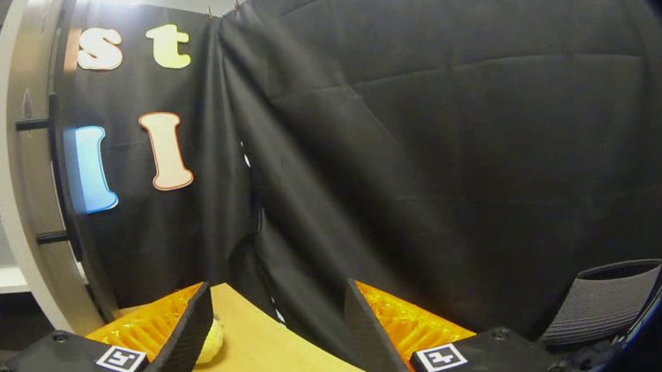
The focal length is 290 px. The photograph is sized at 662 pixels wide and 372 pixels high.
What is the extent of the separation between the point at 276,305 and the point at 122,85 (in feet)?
3.869

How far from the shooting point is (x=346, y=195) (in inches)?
34.30

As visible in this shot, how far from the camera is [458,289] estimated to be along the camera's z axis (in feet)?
2.356

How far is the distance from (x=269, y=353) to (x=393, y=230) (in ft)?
1.681

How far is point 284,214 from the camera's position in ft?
3.319

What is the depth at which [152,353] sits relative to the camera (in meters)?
0.068

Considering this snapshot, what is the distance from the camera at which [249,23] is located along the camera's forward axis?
1020 mm

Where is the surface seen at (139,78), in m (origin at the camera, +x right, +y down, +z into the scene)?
(-0.697, -0.452, 0.792)

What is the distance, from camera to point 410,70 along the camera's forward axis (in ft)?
2.273

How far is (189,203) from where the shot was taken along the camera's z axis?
0.936 meters

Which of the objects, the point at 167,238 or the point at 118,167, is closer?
the point at 118,167

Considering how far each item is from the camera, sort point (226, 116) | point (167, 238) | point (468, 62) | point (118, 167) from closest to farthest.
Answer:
1. point (468, 62)
2. point (118, 167)
3. point (167, 238)
4. point (226, 116)

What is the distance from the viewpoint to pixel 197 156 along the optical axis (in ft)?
3.248

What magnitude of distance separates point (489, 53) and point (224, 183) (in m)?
1.045

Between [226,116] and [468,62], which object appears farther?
[226,116]

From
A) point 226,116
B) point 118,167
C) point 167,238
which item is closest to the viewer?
point 118,167

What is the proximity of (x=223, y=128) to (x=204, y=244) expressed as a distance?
0.550 m

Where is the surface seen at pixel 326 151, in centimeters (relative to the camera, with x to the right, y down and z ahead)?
(-1.2, -12.5, 88.4)

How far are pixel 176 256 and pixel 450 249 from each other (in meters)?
0.893

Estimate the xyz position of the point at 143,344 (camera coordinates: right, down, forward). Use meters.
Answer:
(-0.065, 0.070, 0.072)

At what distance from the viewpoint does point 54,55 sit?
203 millimetres

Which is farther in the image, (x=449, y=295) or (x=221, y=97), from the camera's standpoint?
(x=221, y=97)

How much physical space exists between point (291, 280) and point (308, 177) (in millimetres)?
464
